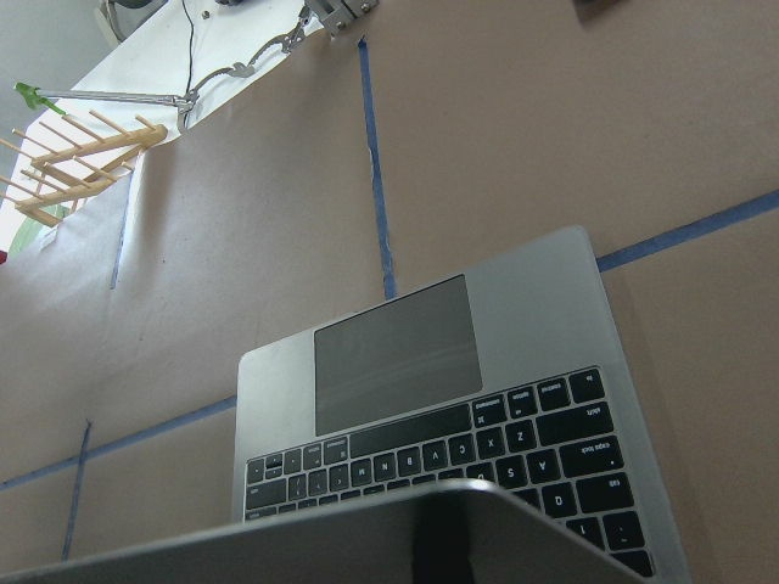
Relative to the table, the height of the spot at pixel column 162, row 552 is 8.8 inches.
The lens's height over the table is 12.5 inches.
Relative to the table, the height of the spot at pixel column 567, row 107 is 0.0 inches.
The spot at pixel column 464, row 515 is 8.0 inches above the table.
